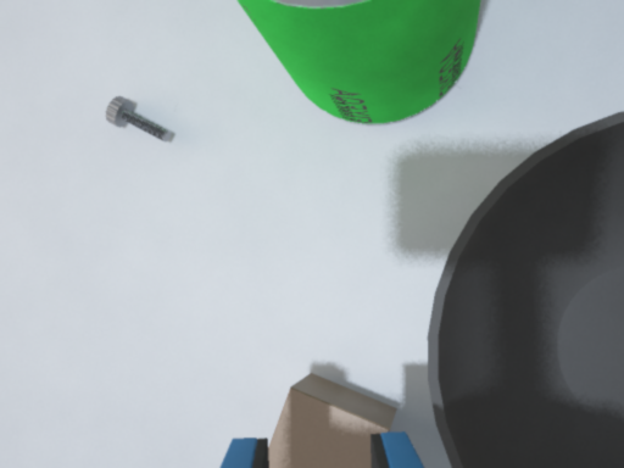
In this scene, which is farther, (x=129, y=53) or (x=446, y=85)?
(x=129, y=53)

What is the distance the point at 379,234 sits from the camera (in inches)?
9.29

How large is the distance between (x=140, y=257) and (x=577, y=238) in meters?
0.167

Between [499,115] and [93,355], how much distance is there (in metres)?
0.187

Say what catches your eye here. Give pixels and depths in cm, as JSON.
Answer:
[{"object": "cube", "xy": [327, 427], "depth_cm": 19.9}, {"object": "bolt", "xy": [127, 115], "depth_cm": 25.2}]

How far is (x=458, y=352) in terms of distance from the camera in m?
0.198

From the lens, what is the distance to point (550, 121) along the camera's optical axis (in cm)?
22.7

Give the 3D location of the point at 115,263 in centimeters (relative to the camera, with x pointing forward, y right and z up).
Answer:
(25.7, -8.1, -1.2)

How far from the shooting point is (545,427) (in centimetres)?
21.1

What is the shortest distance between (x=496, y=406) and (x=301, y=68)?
0.414 ft

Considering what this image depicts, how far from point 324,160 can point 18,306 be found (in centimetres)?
14.4

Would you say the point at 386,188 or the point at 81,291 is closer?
the point at 386,188

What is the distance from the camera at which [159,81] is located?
0.260 meters

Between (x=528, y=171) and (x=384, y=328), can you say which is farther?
(x=384, y=328)

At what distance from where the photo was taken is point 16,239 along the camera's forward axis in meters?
0.267

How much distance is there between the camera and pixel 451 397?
0.619ft

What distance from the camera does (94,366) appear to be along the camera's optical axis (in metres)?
0.255

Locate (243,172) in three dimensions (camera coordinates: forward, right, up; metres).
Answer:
(0.249, -0.028, 0.025)
